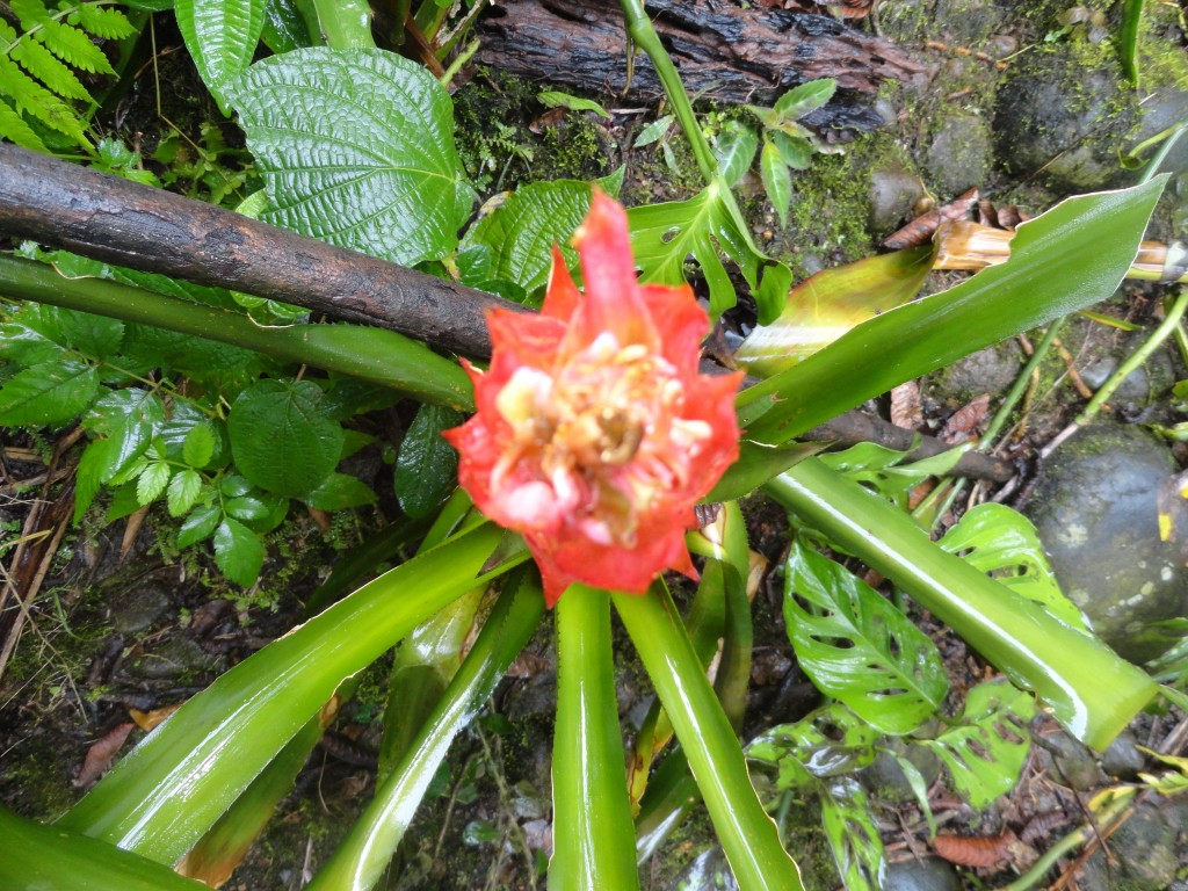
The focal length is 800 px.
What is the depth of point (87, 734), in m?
0.532
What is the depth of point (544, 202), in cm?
47.4
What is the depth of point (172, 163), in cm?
51.4
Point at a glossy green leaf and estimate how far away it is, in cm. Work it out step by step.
Position in the image: (267, 705)
Opposite edges: (89, 834), (495, 528)
Apparent size = √((495 − 89)² + (834 − 528)²) = 508 px
True size ≈ 23.0 cm
Depth = focal length × true size ÷ apparent size = 800 × 23.0 ÷ 508 = 36.2 cm
